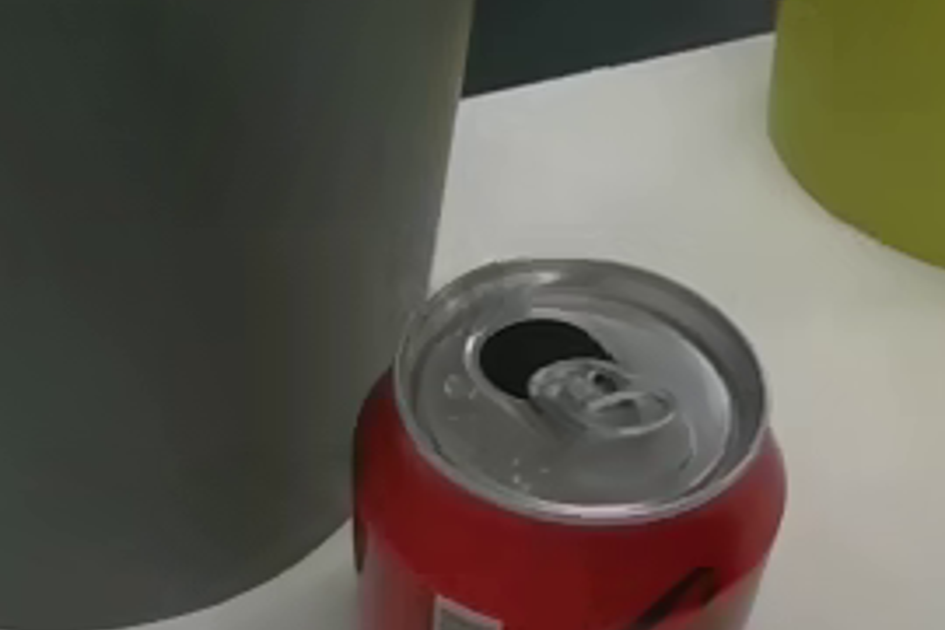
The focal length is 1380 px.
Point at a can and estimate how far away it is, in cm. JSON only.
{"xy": [561, 537], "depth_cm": 18.0}
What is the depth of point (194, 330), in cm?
24.6
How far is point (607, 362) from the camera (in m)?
0.201
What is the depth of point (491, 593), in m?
0.184
